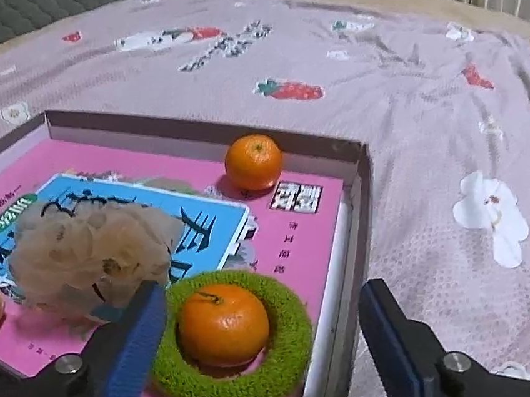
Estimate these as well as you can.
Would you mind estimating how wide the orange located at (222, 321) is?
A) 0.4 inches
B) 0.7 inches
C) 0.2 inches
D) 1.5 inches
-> D) 1.5 inches
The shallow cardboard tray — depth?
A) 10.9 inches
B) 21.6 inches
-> A) 10.9 inches
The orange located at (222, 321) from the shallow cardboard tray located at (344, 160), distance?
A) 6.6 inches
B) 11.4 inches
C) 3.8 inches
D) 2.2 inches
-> A) 6.6 inches
